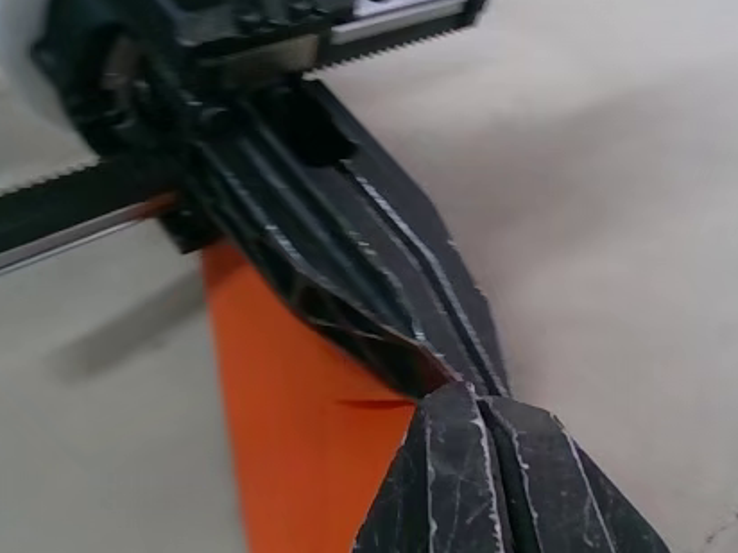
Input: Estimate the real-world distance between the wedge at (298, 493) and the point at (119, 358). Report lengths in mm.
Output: 48
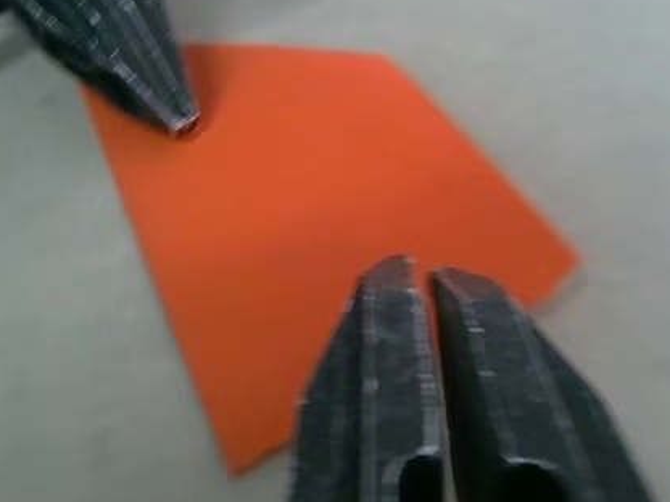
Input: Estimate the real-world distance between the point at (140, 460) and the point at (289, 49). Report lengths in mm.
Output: 98
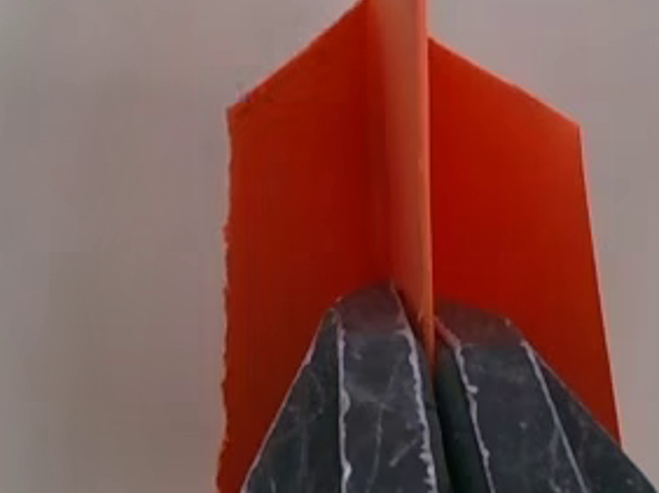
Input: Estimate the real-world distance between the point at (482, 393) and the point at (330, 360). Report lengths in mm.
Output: 13
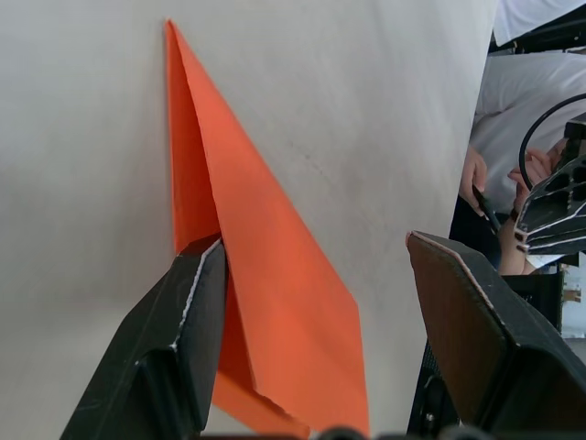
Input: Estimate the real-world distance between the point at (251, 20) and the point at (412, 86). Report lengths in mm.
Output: 149
